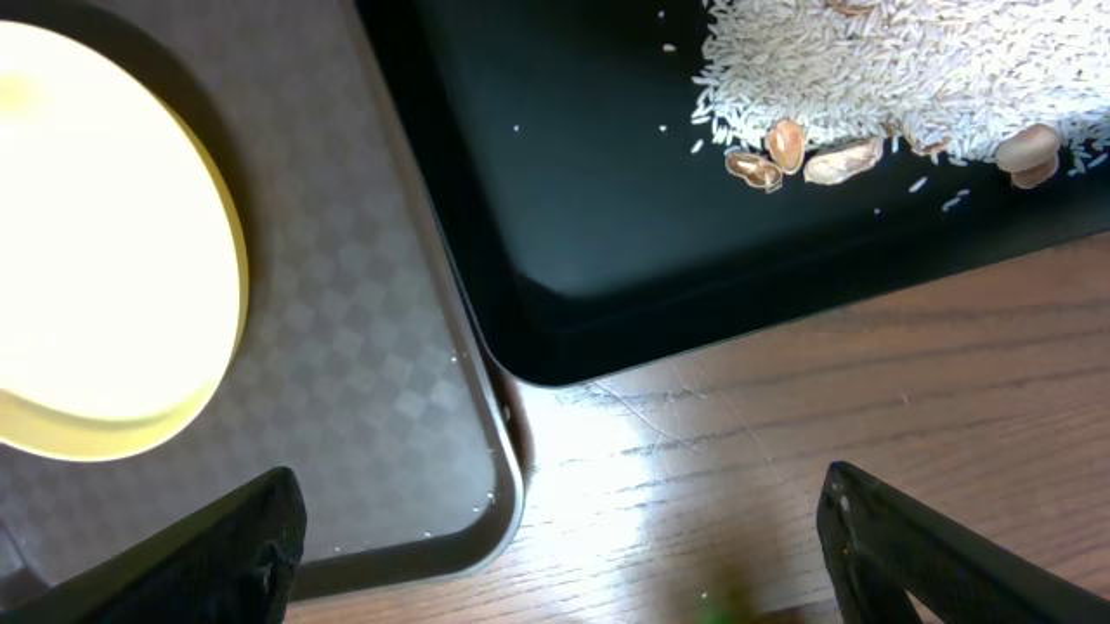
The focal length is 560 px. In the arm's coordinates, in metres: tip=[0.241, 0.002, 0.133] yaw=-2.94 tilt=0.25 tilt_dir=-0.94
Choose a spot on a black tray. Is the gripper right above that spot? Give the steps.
Black tray: at (630, 259)
Spot straight below the gripper: (587, 325)
Gap right in the image: about 0.017 m
Gap up in the image: about 0.027 m
Image right, in the arm's axes = (cos(yaw), sin(yaw)) = (cos(-2.94), sin(-2.94)) = (-0.980, -0.200)
Image up, in the arm's axes = (-sin(yaw), cos(yaw)) = (0.200, -0.980)
Move = gap right * image right + gap up * image up = 0.017 * (-0.980, -0.200) + 0.027 * (0.200, -0.980) = (-0.011, -0.030) m
Goal = tip + move = (0.241, 0.002) + (-0.011, -0.030) = (0.230, -0.028) m
Length of the move = sqrt((-0.011)^2 + (-0.030)^2) = 0.032 m
Lined up (within 0.02 m)? 0.032 >= 0.02, so no
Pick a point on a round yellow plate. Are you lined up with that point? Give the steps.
Round yellow plate: at (122, 234)
Spot straight below the gripper: (587, 325)
Gap right in the image: about -0.209 m
Gap up in the image: about 0.033 m
Image right, in the arm's axes = (cos(yaw), sin(yaw)) = (cos(-2.94), sin(-2.94)) = (-0.980, -0.200)
Image up, in the arm's axes = (-sin(yaw), cos(yaw)) = (0.200, -0.980)
Move = gap right * image right + gap up * image up = -0.209 * (-0.980, -0.200) + 0.033 * (0.200, -0.980) = (0.211, 0.009) m
Goal = tip + move = (0.241, 0.002) + (0.211, 0.009) = (0.452, 0.011) m
Length of the move = sqrt(0.211^2 + 0.009^2) = 0.211 m
Lined up (within 0.02 m)? 0.211 >= 0.02, so no
